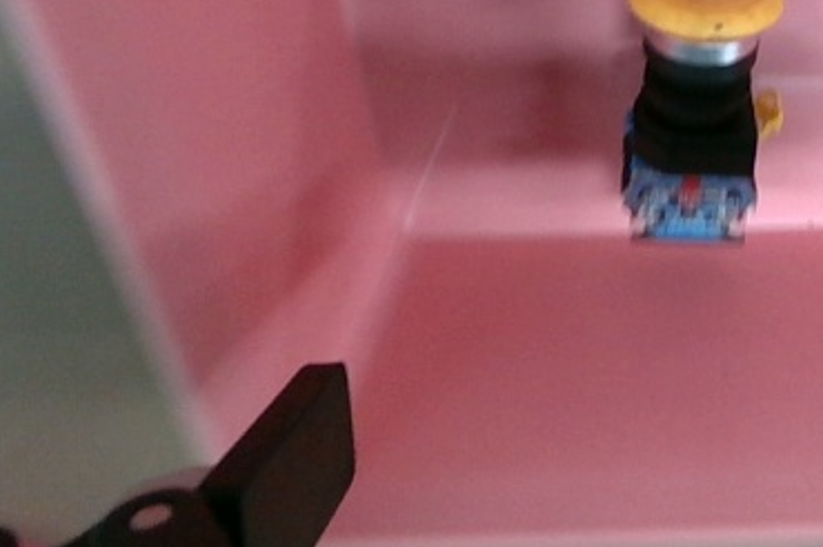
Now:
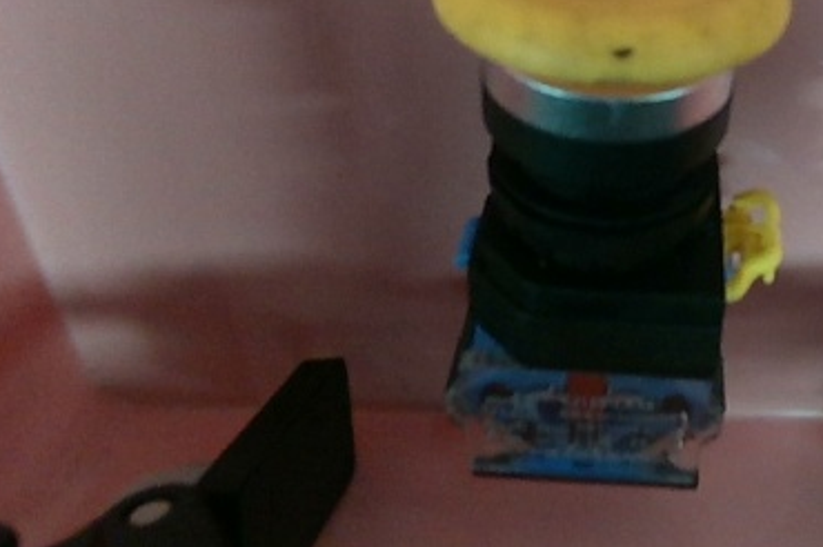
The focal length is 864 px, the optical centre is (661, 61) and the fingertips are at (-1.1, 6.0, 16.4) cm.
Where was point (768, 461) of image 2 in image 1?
[775, 245]
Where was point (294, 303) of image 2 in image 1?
[523, 167]
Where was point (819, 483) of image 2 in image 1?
[802, 256]
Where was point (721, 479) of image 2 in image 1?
[752, 252]
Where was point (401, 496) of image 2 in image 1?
[595, 257]
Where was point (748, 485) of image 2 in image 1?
[765, 256]
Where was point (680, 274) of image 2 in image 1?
[736, 126]
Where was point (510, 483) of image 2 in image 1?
[650, 249]
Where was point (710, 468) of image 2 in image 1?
[748, 241]
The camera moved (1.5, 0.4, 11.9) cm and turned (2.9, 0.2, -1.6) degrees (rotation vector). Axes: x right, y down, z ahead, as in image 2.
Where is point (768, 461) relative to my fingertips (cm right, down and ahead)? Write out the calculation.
In image 1: (775, 245)
Lens distortion: small
With the camera's turn undone = (775, 245) rotated by (-2.9, -0.2, 1.6) degrees = (767, 294)
Parallax in y = 294 - 461 = -167 px
Pixels from centre = 294 - 61 = 233 px
Depth = (focal length * move down - pixels from centre * move ahead) / parallax = (864 * 0.4 - 233 * 11.9) / (-167) = (345.6 - 2772.7) / (-167) = -2427.1 / (-167) = 14.5 cm
Right of the camera = (x - centre x) * depth / focal length = (768 - 661) * 14.5 / 864 = 1.8 cm
Down from the camera = (y - centre y) * depth / focal length = (461 - 61) * 14.5 / 864 = 6.7 cm
From the fingertips = (right, down, depth) - fingertips = (1.8, 6.7, 14.5) - (-1.1, 6.0, 16.4) = (2.9, 0.7, -1.9) cm
Is that point where the fingertips would close? maybe
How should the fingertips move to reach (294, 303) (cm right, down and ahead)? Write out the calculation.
In image 1: (523, 167)
Lens distortion: small
With the camera's turn undone = (523, 167) rotated by (-2.9, -0.2, 1.6) degrees = (515, 208)
Parallax in x = 515 - 294 = 221 px
Pixels from centre = 515 - 661 = -146 px
Depth = (focal length * move right - pixels from centre * move ahead) / parallax = (864 * 1.5 - (-146) * 11.9) / 221 = (1296 - (-1737.4)) / 221 = 3033.4 / 221 = 13.7 cm
Right of the camera = (x - centre x) * depth / focal length = (294 - 661) * 13.7 / 864 = -5.8 cm
Down from the camera = (y - centre y) * depth / focal length = (303 - 61) * 13.7 / 864 = 3.8 cm
From the fingertips = (right, down, depth) - fingertips = (-5.8, 3.8, 13.7) - (-1.1, 6.0, 16.4) = (-4.7, -2.2, -2.7) cm
Is that point where the fingertips would close? no
